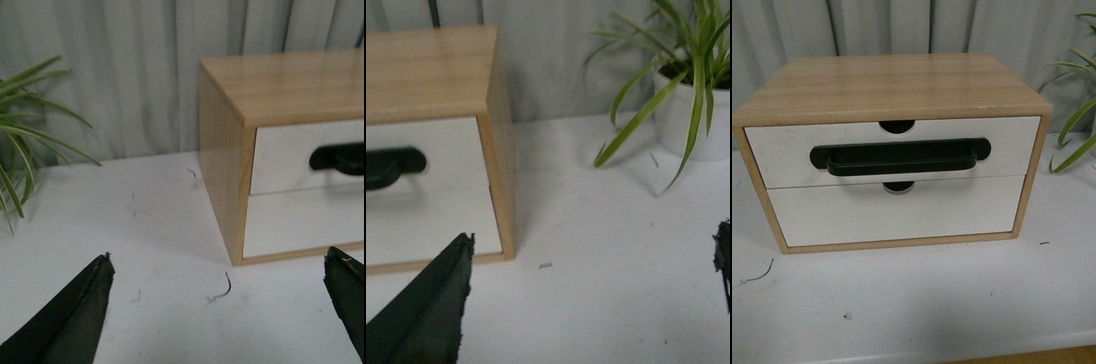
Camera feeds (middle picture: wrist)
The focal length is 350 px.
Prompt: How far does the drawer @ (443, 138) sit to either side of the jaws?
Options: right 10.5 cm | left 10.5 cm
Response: left 10.5 cm

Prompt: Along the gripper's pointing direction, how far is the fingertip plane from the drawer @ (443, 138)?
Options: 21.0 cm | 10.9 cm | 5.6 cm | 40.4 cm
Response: 21.0 cm

